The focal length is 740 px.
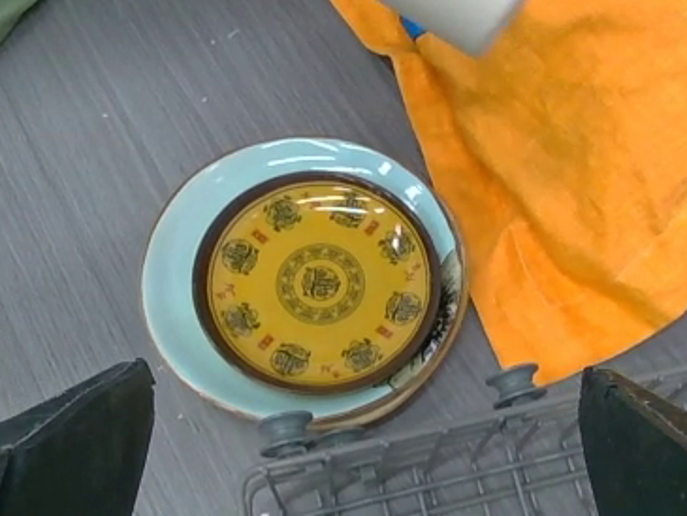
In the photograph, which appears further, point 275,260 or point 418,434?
point 275,260

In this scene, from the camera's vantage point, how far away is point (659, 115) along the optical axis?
423 mm

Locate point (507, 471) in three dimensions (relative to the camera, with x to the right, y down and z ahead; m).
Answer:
(0.099, 0.129, 0.434)

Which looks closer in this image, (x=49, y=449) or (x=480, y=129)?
(x=49, y=449)

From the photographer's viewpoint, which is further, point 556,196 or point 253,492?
point 556,196

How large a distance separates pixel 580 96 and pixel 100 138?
0.335m

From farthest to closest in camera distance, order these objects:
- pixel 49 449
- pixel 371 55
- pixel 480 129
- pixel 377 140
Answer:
pixel 371 55 → pixel 377 140 → pixel 480 129 → pixel 49 449

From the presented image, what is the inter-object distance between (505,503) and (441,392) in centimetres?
7.7

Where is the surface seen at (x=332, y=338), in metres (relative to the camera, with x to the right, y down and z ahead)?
(-0.006, 0.049, 0.448)

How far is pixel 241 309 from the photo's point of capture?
17.92 inches

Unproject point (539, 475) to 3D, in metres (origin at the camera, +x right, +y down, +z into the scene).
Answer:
(0.118, 0.131, 0.433)

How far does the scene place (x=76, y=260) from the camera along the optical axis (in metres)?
0.502

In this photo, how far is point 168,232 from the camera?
470 mm

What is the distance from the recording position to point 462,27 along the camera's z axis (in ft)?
0.904

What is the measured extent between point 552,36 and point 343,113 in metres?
0.169

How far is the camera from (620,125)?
17.02 inches

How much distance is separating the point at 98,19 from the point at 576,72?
0.375m

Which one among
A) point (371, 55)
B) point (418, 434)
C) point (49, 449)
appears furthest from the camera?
point (371, 55)

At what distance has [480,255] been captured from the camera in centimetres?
49.8

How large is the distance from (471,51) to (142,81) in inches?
13.93

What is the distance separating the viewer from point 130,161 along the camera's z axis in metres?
0.538

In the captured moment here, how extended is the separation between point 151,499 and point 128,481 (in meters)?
0.319

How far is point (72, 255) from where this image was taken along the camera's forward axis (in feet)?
1.653
